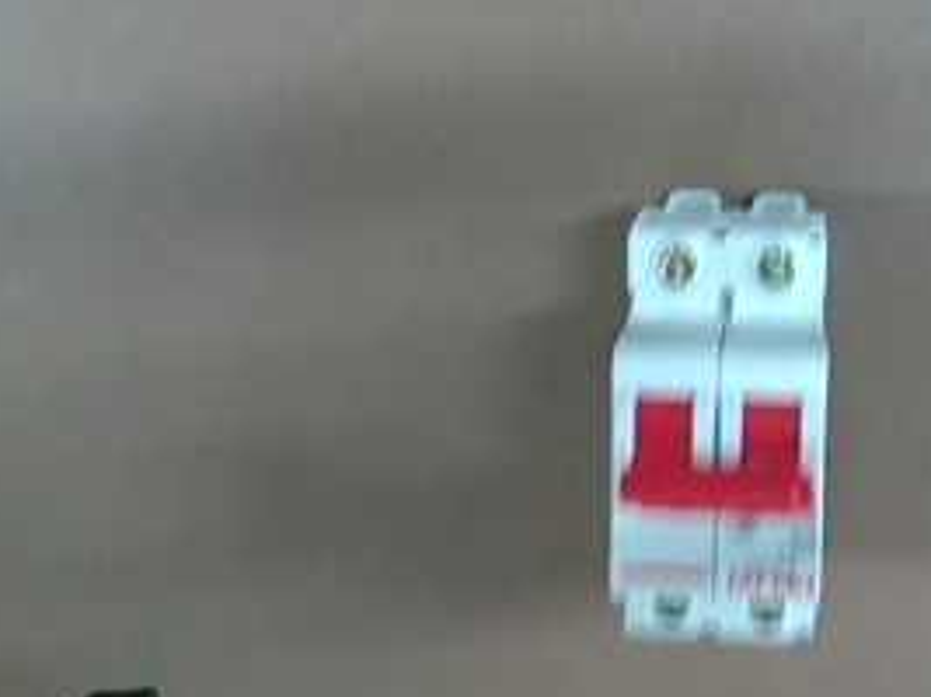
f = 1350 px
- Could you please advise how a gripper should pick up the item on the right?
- Grip the sides of its casing gently.
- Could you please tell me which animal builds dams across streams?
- Beavers build dams across streams using branches and mud.
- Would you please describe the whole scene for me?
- A white device with two joined halves and a red linked switch lies on a plain brownish-grey surface, towards the right. The rest of the surface is mostly empty, apart from a small dark shape at the bottom edge on the left. The picture is rather blurry.
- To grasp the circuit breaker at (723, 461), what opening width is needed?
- 0.036 m
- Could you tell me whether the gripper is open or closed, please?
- It can't be told from this view.
